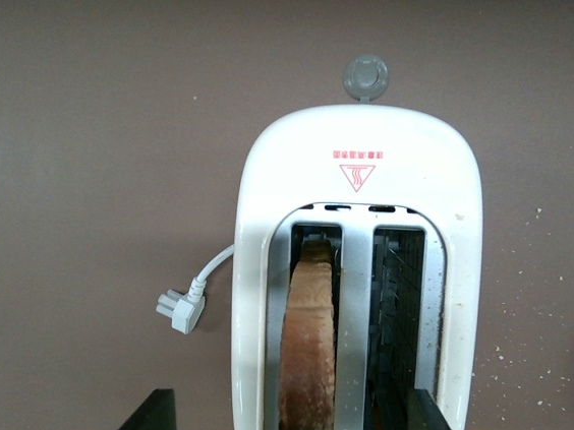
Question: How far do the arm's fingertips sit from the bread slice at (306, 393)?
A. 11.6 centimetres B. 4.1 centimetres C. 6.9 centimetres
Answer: B. 4.1 centimetres

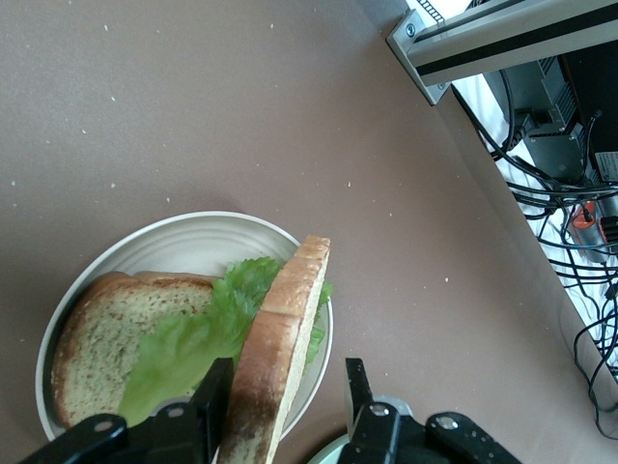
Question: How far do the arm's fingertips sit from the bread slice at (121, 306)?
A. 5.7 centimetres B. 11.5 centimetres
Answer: B. 11.5 centimetres

